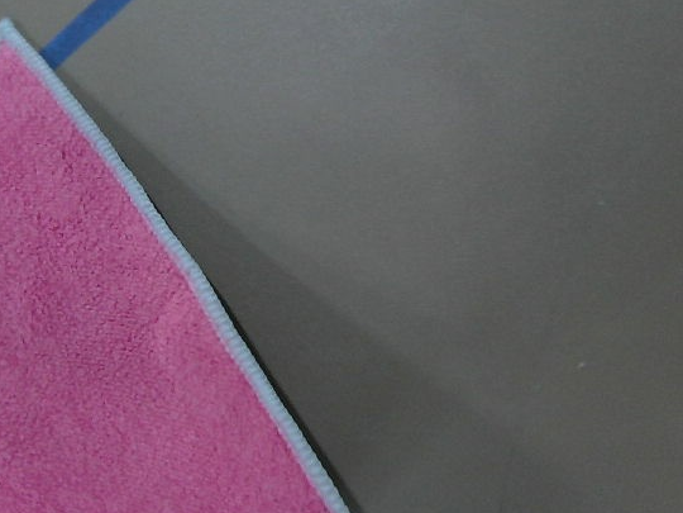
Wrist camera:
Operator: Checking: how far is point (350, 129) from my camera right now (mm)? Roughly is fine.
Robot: 202mm
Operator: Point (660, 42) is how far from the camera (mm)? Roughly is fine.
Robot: 185mm
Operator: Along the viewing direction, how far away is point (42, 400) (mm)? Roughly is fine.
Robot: 219mm
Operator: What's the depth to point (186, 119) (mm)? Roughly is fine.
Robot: 213mm
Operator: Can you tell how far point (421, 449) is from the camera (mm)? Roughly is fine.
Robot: 198mm
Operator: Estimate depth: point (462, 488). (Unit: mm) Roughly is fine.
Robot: 196mm
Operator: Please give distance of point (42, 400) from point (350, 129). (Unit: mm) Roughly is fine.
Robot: 155mm
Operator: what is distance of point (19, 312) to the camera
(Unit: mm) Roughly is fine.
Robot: 220mm
